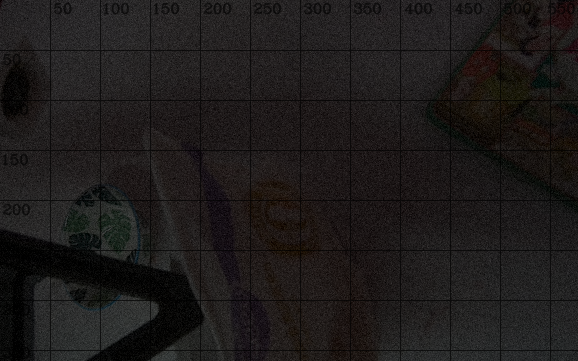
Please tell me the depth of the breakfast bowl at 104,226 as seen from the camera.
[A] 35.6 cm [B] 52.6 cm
A
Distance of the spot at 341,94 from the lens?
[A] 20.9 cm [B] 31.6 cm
B
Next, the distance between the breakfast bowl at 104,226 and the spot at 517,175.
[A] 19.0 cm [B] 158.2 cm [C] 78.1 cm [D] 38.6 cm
D
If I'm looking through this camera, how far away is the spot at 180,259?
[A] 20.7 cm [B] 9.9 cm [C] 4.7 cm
B
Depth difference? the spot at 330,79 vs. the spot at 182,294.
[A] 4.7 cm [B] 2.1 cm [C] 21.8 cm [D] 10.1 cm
C
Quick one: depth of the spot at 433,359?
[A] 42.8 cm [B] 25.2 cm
B
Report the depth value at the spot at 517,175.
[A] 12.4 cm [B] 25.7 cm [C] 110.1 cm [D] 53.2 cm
B
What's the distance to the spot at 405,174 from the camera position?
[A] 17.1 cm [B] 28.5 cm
B
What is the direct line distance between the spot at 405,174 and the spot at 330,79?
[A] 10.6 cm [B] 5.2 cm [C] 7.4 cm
A
